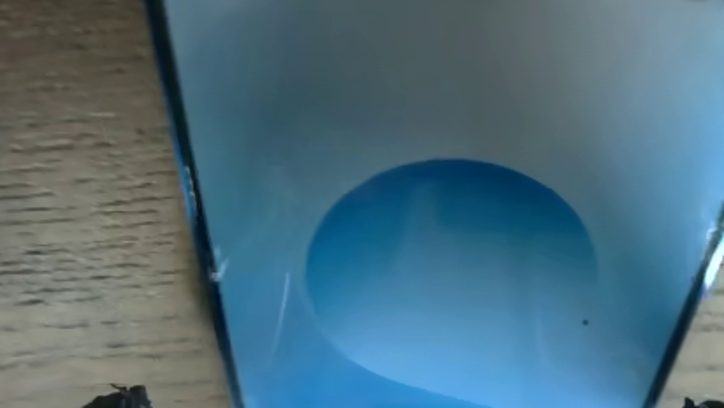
Q: Tell me how far it is between the phone at (463, 259) and the spot at pixel (350, 148). I need it in millimeters. Roughly is fine.
A: 23 mm.
Q: Tell me how far into the scene the spot at pixel (134, 403) sits, measured from the camera.
A) 94 mm B) 297 mm C) 528 mm D) 167 mm
A: A)
Q: Depth-wise, the spot at pixel (350, 148) or the spot at pixel (433, 377): which comes first?
A) the spot at pixel (350, 148) B) the spot at pixel (433, 377)
A: A)
Q: I'm checking: the phone at (463, 259) further than 200 mm from the camera?
A) No B) Yes
A: A)
